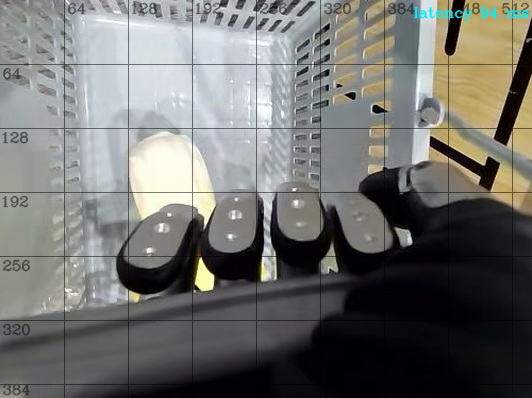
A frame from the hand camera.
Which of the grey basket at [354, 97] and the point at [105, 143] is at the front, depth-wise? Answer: The closer one is the grey basket at [354, 97].
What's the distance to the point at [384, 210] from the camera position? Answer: Maybe 95 mm.
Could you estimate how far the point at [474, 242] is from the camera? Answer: Roughly 55 mm from the viewpoint.
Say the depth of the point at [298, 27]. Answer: 301 mm, roughly.
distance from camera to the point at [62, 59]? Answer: I'd estimate 266 mm.
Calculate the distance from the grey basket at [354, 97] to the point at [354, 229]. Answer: That's roughly 189 mm.
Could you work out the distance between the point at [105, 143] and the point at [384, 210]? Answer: Somewhere around 288 mm.
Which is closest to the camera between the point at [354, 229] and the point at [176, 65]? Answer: The point at [354, 229] is in front.
